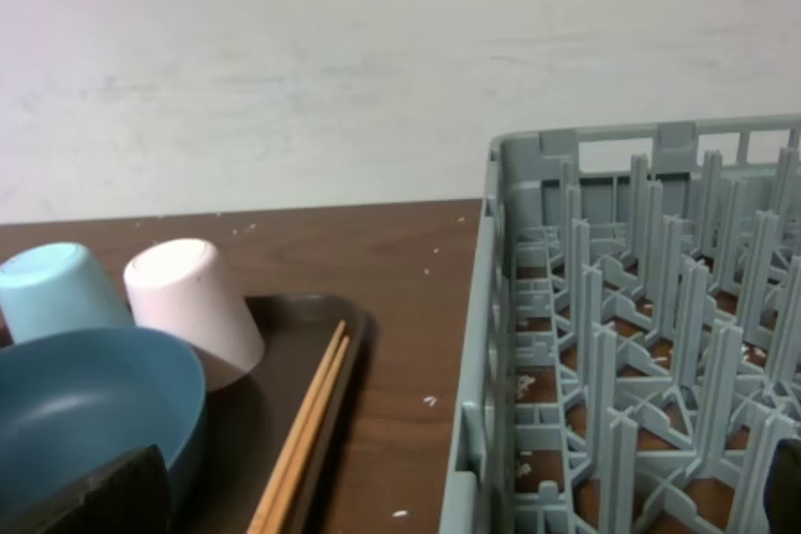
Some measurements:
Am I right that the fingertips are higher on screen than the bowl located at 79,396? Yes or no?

No.

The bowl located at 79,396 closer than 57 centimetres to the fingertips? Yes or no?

Yes.

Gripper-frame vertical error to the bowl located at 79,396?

Down 14.4 centimetres.

